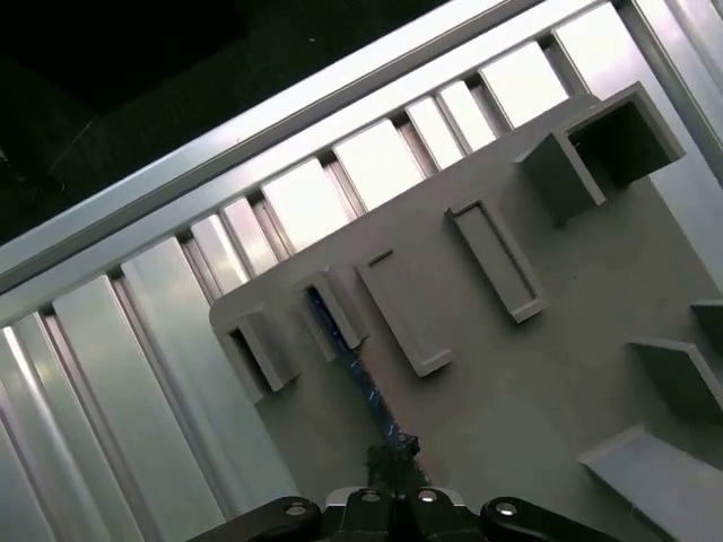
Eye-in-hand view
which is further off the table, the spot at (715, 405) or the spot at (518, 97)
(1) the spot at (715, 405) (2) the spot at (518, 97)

1

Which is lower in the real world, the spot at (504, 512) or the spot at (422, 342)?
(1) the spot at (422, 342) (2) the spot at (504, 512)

1

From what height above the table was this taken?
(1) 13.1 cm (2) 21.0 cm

2

